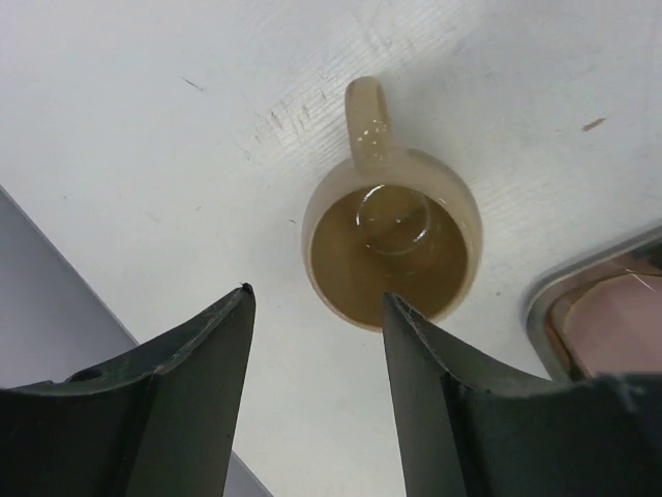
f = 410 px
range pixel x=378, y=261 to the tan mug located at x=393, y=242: 1.8 centimetres
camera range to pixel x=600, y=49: 22.7 centimetres
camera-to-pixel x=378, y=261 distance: 28.3 centimetres
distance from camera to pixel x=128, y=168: 30.7 centimetres
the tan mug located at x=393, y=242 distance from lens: 28.7 centimetres
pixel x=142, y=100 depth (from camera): 28.5 centimetres
